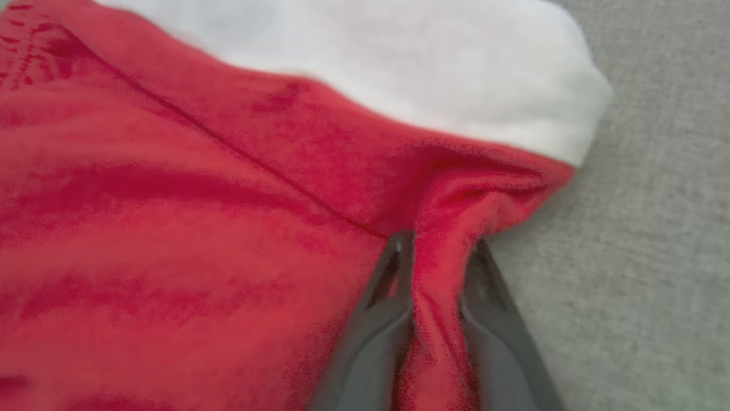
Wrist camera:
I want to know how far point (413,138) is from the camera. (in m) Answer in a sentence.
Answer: The camera is separated from point (413,138) by 0.088 metres.
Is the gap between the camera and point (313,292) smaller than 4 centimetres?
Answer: No.
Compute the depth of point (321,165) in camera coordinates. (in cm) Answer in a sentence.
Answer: The camera is separated from point (321,165) by 9.9 centimetres.
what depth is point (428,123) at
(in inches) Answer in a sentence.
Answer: From where the picture was taken, point (428,123) is about 3.5 inches away.
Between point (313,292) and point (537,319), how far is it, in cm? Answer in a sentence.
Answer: A string stretched from point (537,319) to point (313,292) would measure 4.3 centimetres.
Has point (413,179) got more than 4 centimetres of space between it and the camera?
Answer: Yes.
